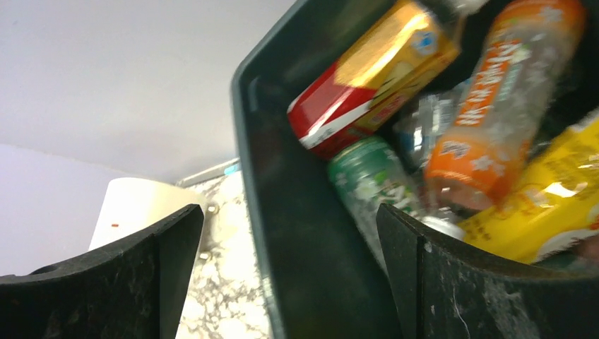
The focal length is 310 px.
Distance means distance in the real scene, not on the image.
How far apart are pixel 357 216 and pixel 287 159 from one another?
3.17 inches

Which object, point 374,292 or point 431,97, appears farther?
point 431,97

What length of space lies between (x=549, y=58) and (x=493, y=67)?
3.7 centimetres

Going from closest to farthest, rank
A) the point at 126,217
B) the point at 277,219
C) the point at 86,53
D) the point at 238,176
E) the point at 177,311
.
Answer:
the point at 177,311, the point at 277,219, the point at 86,53, the point at 126,217, the point at 238,176

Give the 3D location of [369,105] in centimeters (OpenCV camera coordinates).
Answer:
(5.5, -5.4, 25.0)

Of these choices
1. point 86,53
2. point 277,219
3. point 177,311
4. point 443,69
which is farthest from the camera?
point 86,53

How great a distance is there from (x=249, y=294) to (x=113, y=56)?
1.720 feet

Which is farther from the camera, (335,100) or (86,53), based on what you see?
(86,53)

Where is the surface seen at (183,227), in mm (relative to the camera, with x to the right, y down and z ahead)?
(-49, 23, 125)

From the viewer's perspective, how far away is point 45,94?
1.842 feet

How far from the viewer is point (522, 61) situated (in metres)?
0.225

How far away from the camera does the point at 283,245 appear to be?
8.14 inches

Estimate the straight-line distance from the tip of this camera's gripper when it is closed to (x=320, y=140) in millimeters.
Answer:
133

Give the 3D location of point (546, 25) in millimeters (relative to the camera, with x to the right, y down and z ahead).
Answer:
(181, -108, 224)

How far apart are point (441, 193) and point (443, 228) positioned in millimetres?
26

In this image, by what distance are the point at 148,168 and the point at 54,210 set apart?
26.0 cm

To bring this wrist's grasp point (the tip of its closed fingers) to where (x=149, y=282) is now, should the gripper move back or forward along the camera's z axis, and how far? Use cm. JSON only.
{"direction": "back", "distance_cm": 5.2}

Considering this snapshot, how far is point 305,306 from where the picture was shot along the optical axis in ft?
0.619

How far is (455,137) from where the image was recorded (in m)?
0.226

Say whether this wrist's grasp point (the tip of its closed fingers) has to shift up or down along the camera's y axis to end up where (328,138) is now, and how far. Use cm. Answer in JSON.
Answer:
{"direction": "up", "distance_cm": 4.8}

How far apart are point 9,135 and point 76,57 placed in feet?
1.487

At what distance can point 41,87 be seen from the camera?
53.9 centimetres

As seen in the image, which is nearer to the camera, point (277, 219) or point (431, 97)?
point (277, 219)

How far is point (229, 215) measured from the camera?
0.803 metres

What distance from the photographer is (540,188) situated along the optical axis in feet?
0.675

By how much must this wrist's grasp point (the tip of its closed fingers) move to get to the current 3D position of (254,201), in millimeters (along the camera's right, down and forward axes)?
(-26, 3, 64)

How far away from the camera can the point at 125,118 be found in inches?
25.32
